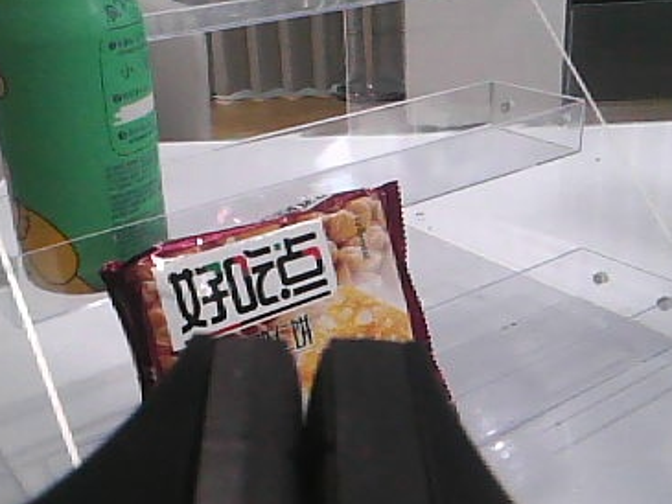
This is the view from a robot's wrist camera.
1. Is the spot at (x=4, y=446) more remote from the camera than the green bottle at pixel (x=70, y=74)? Reply YES or NO.
YES
2. Is the spot at (x=667, y=206) more remote from the camera than the spot at (x=278, y=217)? Reply YES or NO.
YES
3. Is the spot at (x=56, y=166) more remote from the camera than the spot at (x=170, y=401)? Reply YES or NO.
YES
4. Is the spot at (x=599, y=289) more remote from the camera than the maroon-edged cracker packet at pixel (x=273, y=280)? Reply YES or NO.
YES
